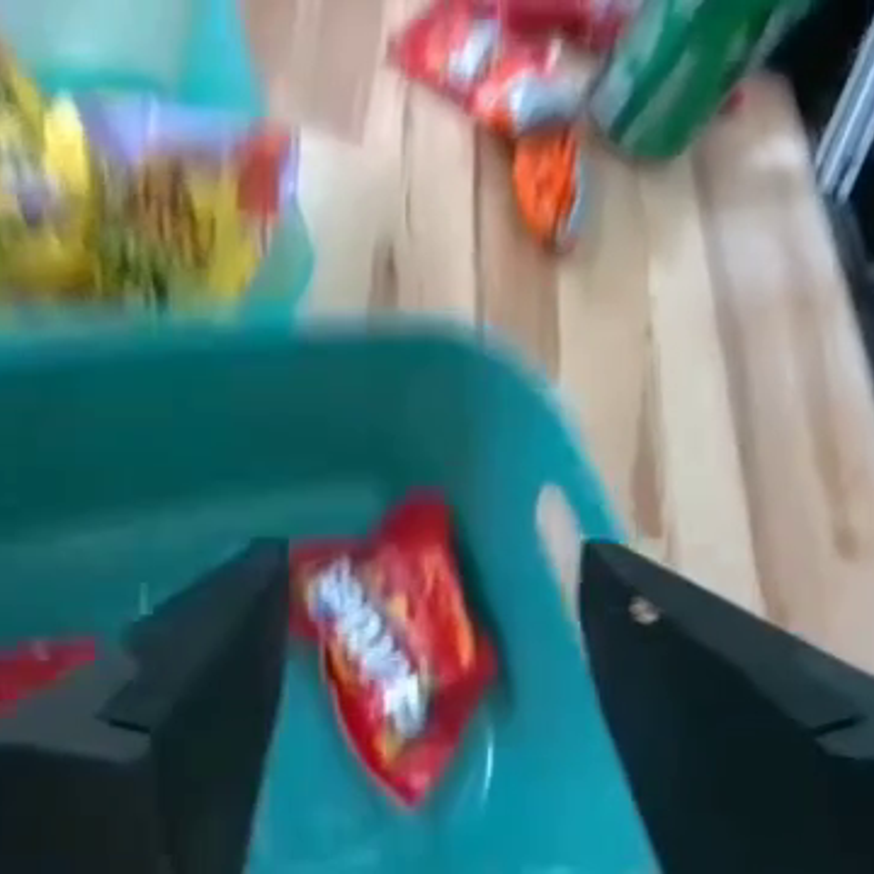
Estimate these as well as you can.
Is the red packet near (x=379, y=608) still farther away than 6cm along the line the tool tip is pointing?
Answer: yes
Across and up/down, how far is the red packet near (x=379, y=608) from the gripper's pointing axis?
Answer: left: 0.8cm, down: 7.2cm
